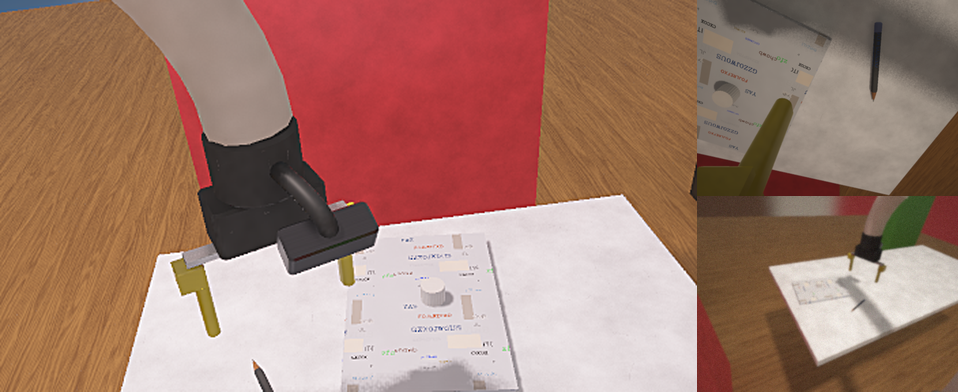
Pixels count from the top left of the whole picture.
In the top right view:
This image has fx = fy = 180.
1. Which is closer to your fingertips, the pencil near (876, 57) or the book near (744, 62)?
the pencil
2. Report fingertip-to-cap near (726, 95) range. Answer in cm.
19.7 cm
